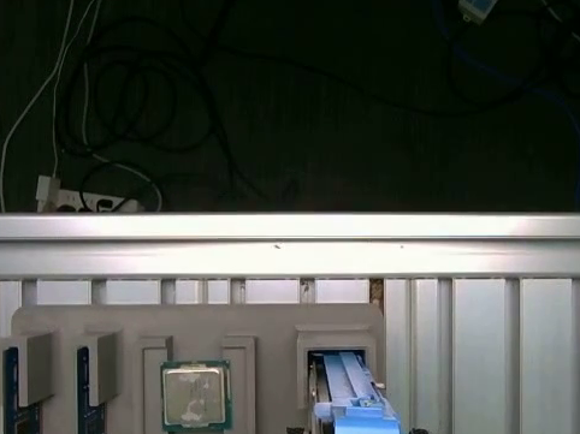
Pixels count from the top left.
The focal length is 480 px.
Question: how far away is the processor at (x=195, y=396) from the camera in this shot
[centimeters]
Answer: Maybe 25.2 cm.

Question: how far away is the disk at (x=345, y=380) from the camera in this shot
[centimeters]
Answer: Maybe 18.2 cm.

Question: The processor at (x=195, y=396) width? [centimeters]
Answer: 3.6 cm wide.

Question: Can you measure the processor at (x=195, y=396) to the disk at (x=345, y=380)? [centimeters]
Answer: Straight line: 10.8 cm.

